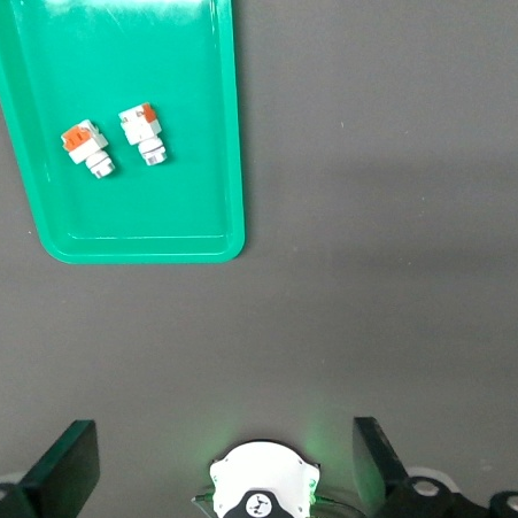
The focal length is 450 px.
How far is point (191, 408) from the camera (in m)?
0.725
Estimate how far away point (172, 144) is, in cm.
52.6
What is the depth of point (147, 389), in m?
0.715
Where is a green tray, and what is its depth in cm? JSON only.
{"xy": [71, 62], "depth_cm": 49.3}
